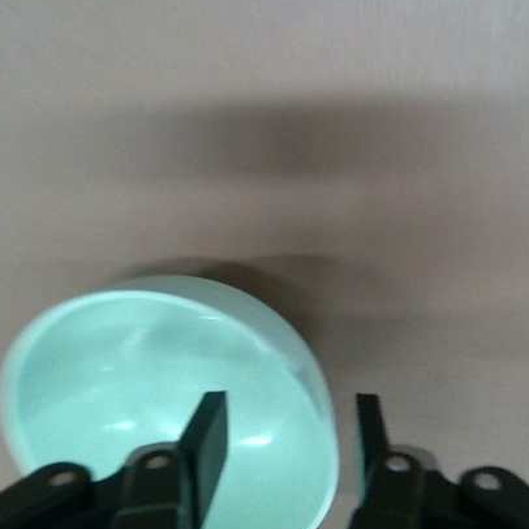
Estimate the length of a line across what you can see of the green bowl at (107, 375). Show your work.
Physical size ≈ 12.6 cm
Opposite edges: (21, 333), (336, 471)
Size in pixels = √((336 - 21)² + (471 - 333)²) = 344 px
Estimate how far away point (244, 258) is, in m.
0.218
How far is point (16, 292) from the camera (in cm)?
24.1
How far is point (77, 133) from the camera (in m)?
0.208
